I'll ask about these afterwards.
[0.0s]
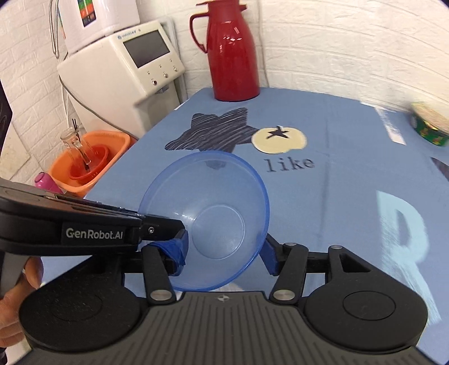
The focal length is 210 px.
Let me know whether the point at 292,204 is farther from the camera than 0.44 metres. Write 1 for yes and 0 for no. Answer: 0
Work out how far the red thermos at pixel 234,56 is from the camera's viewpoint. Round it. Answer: 0.48 metres
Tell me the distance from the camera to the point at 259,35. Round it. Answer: 0.49 metres
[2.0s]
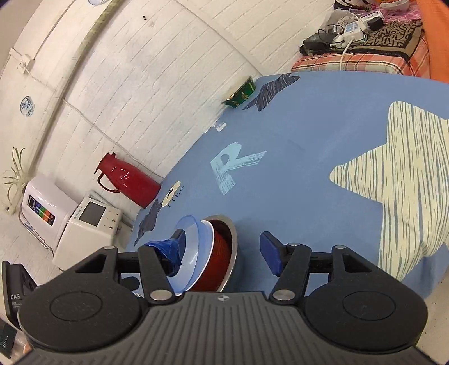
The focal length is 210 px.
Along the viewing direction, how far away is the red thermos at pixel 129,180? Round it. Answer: 0.85 metres
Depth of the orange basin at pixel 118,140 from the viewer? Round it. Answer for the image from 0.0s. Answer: 0.67 metres
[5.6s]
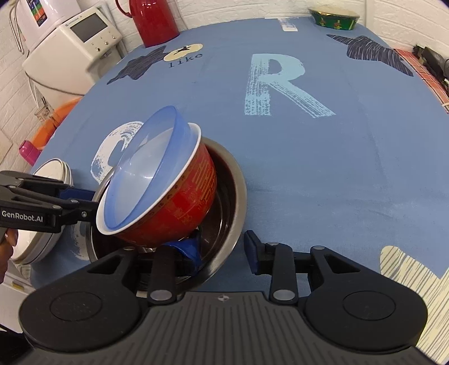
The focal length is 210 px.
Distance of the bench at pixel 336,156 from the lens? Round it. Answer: 0.19 metres
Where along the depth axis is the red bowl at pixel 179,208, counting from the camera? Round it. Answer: 0.10 metres
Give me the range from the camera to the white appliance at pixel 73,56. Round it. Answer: 0.51 metres
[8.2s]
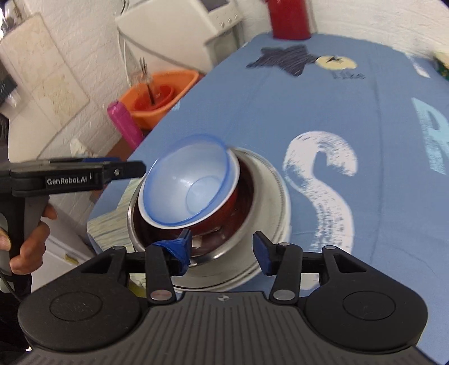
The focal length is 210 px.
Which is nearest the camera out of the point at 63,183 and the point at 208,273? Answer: the point at 63,183
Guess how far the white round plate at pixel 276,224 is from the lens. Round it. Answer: 0.18 metres
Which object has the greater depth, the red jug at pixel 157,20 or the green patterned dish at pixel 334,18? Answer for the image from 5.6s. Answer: the red jug
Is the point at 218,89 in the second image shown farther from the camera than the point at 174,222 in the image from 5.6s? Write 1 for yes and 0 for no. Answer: 1
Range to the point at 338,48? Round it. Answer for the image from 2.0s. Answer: 0.59 metres
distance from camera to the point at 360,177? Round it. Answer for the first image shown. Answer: 0.30 metres
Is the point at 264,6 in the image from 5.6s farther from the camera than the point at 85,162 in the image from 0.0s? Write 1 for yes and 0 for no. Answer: 0
